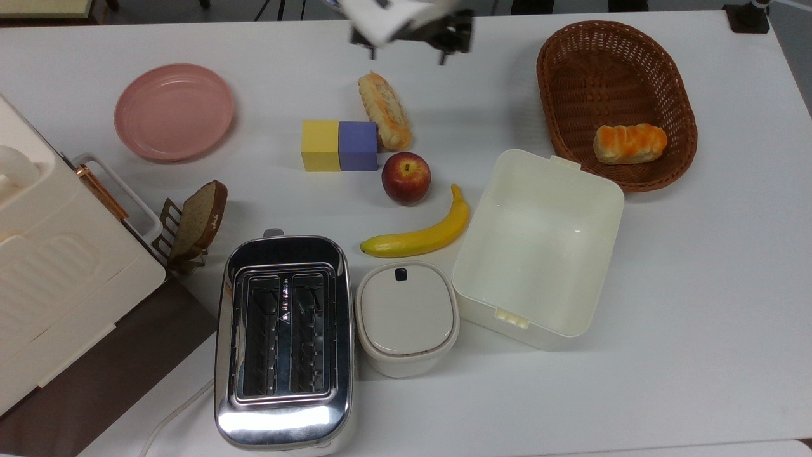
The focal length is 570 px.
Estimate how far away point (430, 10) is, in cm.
56.1
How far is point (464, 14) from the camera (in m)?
0.664
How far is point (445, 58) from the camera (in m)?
0.738
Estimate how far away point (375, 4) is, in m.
0.550
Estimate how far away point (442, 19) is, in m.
0.619
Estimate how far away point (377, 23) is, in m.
0.551
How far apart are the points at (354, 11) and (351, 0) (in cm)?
1.1
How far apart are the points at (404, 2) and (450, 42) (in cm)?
17.6
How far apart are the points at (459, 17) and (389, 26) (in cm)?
14.6
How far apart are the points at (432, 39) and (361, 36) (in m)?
0.088
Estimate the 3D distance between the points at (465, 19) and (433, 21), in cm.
6.9
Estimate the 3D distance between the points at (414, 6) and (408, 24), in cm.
2.4
